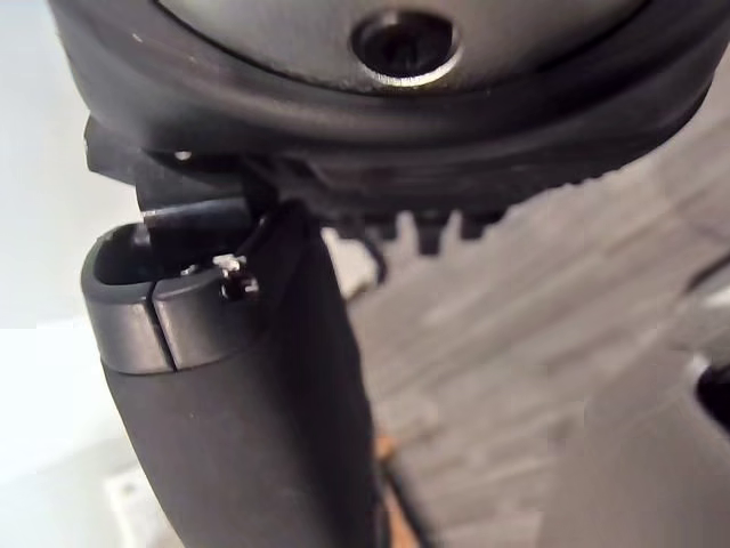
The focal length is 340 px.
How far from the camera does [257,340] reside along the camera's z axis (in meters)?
0.06

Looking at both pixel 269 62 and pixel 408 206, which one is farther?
pixel 408 206

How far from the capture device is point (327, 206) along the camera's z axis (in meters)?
0.07

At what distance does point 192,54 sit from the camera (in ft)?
0.14

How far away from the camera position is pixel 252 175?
0.06 meters

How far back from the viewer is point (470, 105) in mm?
49

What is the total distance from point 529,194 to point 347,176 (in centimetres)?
3.4

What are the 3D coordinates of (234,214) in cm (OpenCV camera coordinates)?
(-2.3, -1.1, 5.7)

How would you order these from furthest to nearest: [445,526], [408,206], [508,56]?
[445,526], [408,206], [508,56]

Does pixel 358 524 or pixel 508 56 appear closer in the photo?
pixel 508 56

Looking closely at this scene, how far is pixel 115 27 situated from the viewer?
0.129ft

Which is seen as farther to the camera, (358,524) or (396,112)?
(358,524)

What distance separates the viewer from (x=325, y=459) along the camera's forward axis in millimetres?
65

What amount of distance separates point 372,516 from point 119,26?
9.3cm

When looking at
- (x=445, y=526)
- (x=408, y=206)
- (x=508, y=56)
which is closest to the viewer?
(x=508, y=56)

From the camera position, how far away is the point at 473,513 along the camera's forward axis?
2.857ft

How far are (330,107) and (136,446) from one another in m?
0.06

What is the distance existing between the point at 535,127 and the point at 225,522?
0.08 meters

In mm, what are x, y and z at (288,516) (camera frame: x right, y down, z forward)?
(-15, 42, 61)

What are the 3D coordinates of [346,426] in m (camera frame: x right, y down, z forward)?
(-0.005, 0.030, 0.070)

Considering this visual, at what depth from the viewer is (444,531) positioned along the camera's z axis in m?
0.94

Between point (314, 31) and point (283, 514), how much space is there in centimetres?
7.5

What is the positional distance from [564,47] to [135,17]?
5.2 cm
